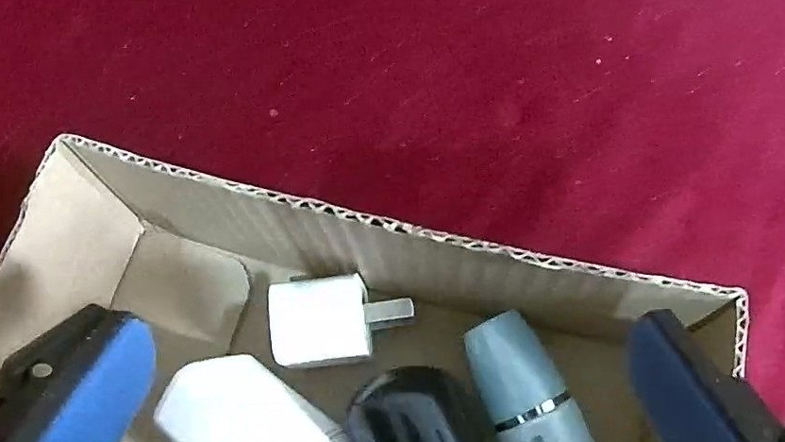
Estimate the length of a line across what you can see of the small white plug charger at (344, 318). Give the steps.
Physical size ≈ 4.5 cm
Edges: (269, 328), (413, 310)
Apparent size = √((413 - 269)² + (328 - 310)²) = 145 px
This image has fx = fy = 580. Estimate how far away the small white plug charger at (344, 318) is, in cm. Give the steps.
Depth = focal length · physical size / apparent size = 580 · 4.5 / 145 = 18.0 cm
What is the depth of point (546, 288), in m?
0.148
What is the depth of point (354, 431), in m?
0.147
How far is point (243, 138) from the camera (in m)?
0.237
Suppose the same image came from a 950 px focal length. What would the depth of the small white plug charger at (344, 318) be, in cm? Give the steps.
Depth = focal length · physical size / apparent size = 950 · 4.5 / 145 = 29.5 cm
